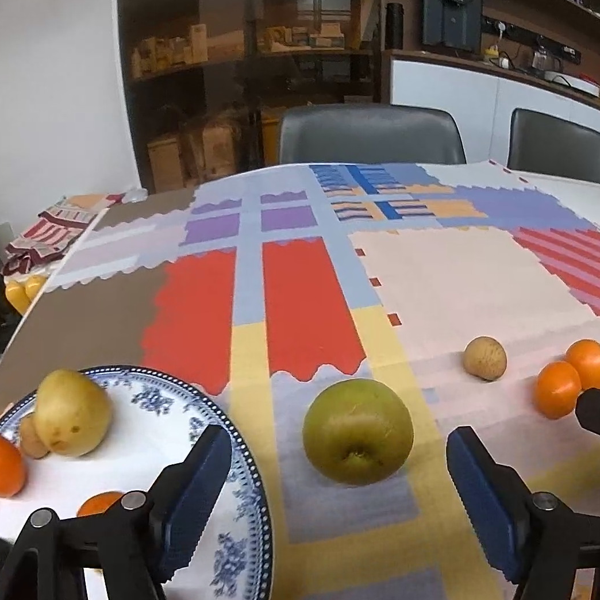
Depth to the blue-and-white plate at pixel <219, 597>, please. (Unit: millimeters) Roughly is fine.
about 108 mm
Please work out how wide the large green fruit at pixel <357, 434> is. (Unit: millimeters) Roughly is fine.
about 47 mm
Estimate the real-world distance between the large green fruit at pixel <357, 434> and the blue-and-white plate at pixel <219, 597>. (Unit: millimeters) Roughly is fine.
about 91 mm
